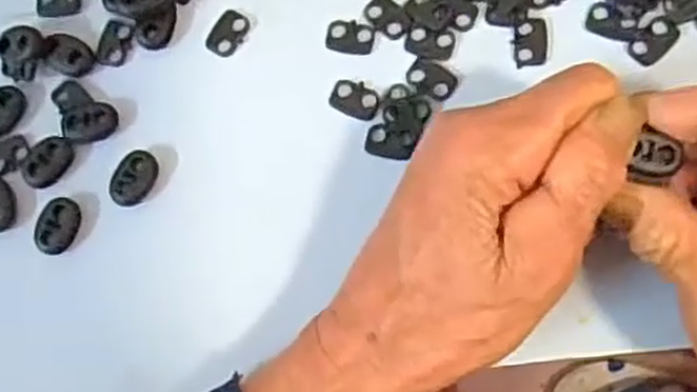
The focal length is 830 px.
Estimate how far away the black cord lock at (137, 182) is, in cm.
31.6
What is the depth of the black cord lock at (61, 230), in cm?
31.6
